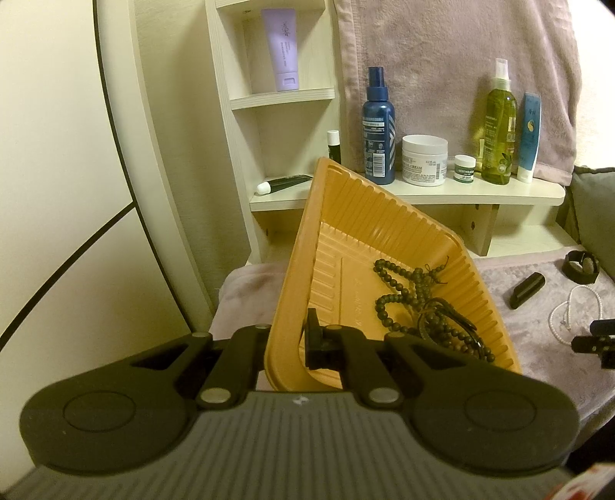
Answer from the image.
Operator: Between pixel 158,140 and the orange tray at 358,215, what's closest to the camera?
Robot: orange tray at 358,215
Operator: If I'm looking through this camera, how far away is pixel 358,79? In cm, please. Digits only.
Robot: 32.7
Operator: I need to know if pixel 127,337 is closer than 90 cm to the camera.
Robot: Yes.
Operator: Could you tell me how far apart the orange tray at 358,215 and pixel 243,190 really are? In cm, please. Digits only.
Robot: 14.5
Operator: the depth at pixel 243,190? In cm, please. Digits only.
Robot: 34.9
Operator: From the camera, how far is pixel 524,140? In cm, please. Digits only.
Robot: 31.7
